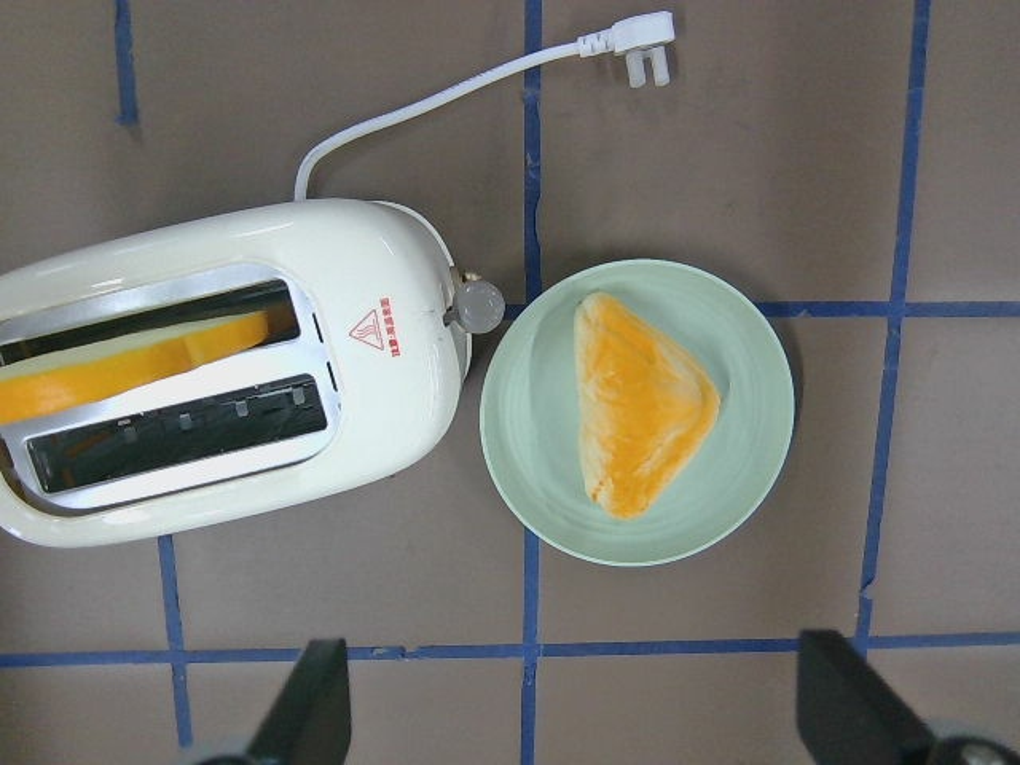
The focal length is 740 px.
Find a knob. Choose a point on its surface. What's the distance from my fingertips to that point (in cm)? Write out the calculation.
Where the fingertips would meet: pixel (569, 654), depth ≈ 16.0 cm
Knob: pixel (480, 311), depth ≈ 33.5 cm
Ahead = object depth - fingertip depth = 33.5 - 16.0 = 17.5 cm
Right of the fingertips ≈ -2.8 cm
Down from the fingertips ≈ -9.0 cm
Distance = sqrt(ahead^2 + right^2 + down^2) = sqrt(17.5^2 + (-2.8)^2 + (-9.0)^2) = 19.9 cm
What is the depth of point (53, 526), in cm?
32.0
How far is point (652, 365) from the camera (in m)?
0.442
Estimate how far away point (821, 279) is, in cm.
47.8
